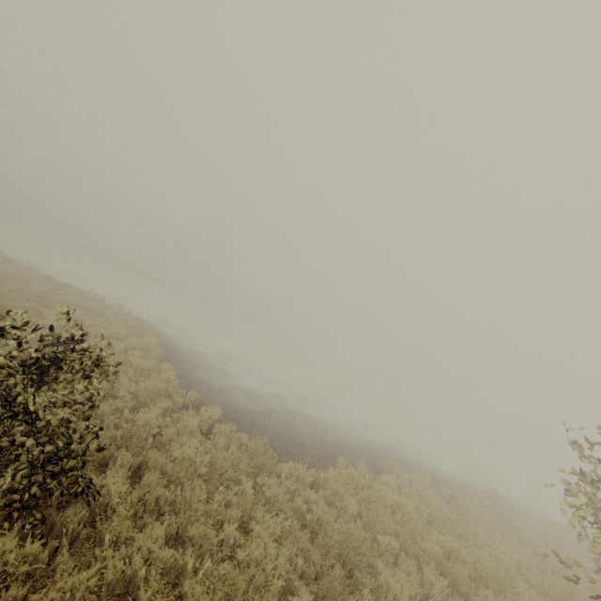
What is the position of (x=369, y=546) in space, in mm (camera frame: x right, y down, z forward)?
(1182, 4204, 5145)

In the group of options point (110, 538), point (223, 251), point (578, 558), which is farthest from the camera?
point (223, 251)

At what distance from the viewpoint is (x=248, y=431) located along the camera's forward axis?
9.21 m

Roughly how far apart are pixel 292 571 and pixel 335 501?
2.26 m

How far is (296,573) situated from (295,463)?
10.9ft

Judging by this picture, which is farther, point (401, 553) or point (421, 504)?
point (421, 504)

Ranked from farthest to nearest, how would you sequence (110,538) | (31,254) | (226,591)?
(31,254) → (110,538) → (226,591)

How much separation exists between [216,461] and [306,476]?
262 centimetres

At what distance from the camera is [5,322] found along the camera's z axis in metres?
3.93

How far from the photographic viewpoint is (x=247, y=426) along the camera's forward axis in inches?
375

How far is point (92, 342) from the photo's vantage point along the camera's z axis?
29.8ft

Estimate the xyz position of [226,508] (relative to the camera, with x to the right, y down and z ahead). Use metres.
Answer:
(-1.34, 3.79, 5.47)

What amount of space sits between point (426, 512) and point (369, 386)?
32759mm

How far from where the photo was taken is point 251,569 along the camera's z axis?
13.0 feet

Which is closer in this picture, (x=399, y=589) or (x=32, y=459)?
(x=32, y=459)

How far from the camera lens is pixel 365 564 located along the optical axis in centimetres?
534

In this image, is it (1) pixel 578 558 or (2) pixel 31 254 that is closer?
(1) pixel 578 558
